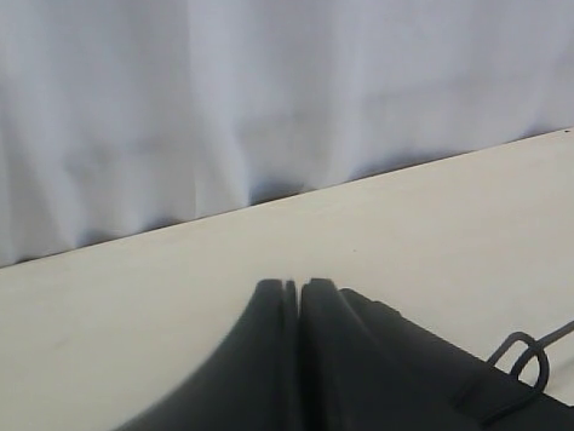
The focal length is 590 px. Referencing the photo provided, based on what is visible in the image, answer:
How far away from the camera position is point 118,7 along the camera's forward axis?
0.521m

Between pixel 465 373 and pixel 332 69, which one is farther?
pixel 332 69

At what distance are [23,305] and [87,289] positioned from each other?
6.1cm

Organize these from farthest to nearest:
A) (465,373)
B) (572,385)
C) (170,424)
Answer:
(572,385) → (465,373) → (170,424)

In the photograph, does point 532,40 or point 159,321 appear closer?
point 159,321

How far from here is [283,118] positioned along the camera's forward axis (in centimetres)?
67.8

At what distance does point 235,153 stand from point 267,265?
134 mm

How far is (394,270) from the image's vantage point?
2.130ft

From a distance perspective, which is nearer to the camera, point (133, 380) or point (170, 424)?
point (170, 424)

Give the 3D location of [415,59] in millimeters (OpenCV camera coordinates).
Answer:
(154, -186, 702)

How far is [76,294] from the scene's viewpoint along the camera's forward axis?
0.621 meters

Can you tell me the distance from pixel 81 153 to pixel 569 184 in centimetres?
60.2

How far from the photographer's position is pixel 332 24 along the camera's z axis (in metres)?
0.624

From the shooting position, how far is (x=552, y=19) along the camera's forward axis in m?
0.746

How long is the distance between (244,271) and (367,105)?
252 millimetres

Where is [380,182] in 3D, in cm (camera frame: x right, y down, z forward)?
(12.3, -4.4, 77.6)

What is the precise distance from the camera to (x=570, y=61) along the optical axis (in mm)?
808

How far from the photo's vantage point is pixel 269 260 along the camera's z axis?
0.659 metres

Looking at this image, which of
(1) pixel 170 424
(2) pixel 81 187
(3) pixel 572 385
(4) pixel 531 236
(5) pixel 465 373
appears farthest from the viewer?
(4) pixel 531 236

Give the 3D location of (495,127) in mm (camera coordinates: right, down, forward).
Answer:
(296, -125, 835)

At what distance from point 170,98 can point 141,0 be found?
10.4 centimetres

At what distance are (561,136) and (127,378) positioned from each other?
0.688 metres

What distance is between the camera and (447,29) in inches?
27.24
